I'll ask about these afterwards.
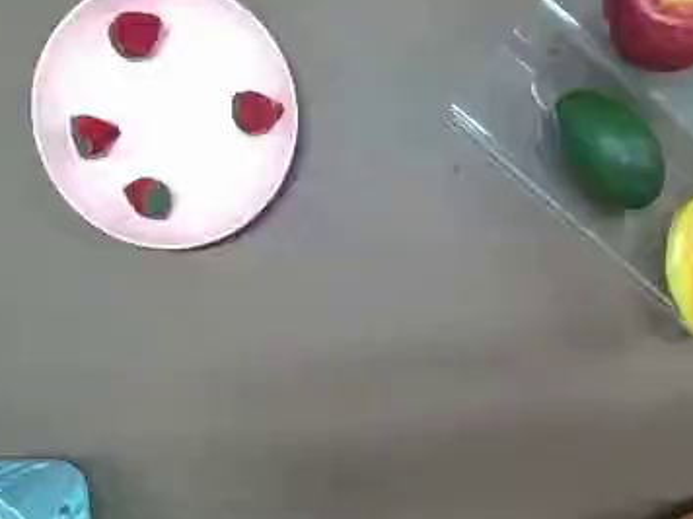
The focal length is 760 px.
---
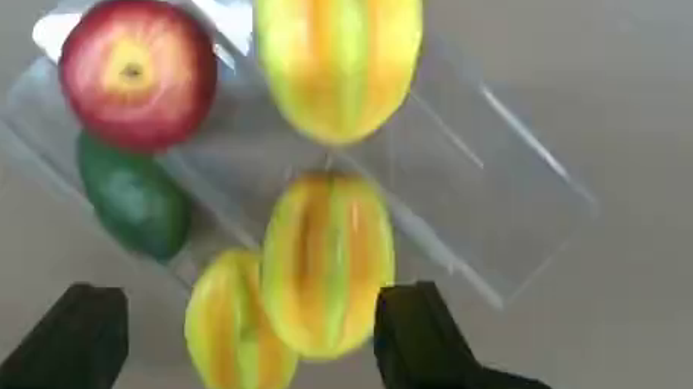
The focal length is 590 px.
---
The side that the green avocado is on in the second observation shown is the left.
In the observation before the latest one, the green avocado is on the right.
